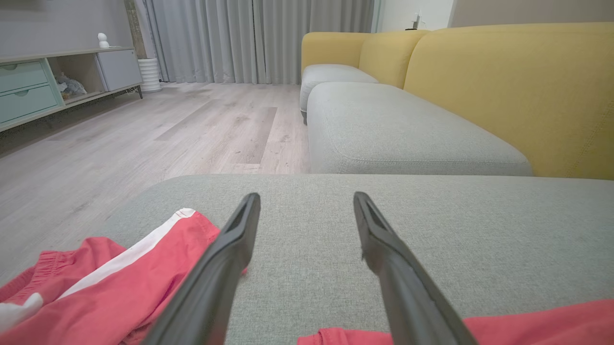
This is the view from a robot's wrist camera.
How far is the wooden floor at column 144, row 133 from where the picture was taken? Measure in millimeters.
1595
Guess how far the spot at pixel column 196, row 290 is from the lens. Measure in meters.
0.060
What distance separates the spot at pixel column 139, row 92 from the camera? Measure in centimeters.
249.2
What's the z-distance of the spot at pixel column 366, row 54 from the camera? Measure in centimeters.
229.9
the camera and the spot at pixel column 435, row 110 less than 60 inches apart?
Yes
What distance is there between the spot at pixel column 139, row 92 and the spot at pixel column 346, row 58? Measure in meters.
2.301
